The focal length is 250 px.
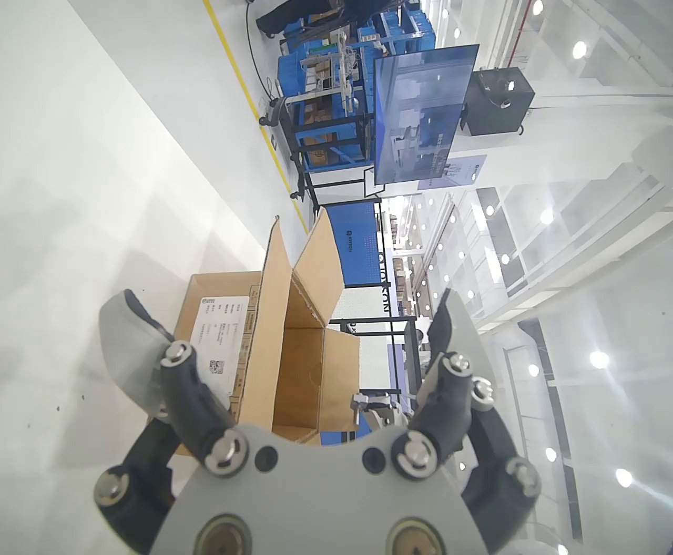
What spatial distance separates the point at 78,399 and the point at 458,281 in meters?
6.768

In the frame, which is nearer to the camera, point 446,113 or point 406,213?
point 446,113

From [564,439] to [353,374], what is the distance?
6.003m

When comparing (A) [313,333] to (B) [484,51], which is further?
(B) [484,51]

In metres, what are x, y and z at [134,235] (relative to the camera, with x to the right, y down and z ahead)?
(-0.221, -0.056, 0.291)

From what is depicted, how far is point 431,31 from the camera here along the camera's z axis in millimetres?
3414

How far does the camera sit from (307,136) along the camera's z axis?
9.640 feet

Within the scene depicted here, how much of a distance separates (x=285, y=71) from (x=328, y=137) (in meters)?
0.874

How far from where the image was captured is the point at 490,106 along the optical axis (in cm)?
275.9

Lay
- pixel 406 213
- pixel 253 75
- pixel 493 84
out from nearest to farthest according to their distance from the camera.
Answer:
pixel 253 75
pixel 493 84
pixel 406 213

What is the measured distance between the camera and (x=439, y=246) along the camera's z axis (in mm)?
6073

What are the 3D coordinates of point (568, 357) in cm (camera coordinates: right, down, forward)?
(435.9, 133.6, 417.4)

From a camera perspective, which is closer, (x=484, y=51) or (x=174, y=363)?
(x=174, y=363)

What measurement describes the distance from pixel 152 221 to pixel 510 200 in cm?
575.3

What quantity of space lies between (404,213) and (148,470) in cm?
614.3

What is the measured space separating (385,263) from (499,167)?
1.985 m

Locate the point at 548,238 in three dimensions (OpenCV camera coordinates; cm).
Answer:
(386.7, -74.4, 409.2)

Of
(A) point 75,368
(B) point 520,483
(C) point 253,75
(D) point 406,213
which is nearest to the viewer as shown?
(B) point 520,483

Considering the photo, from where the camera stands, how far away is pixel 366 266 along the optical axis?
363.7 centimetres

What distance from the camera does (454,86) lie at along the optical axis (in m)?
2.052

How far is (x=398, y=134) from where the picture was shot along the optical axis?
8.155 ft

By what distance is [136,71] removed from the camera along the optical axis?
100.6 centimetres

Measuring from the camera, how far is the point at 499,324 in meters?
5.471
